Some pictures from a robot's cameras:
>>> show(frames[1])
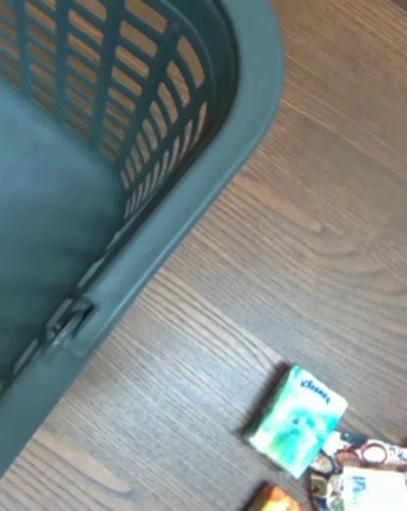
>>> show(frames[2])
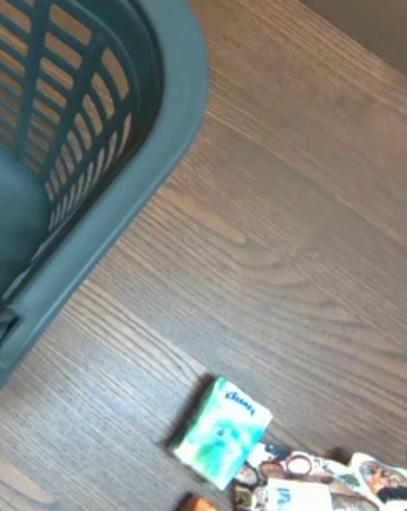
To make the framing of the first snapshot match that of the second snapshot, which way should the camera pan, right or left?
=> Right
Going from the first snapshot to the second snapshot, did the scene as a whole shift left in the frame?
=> Yes
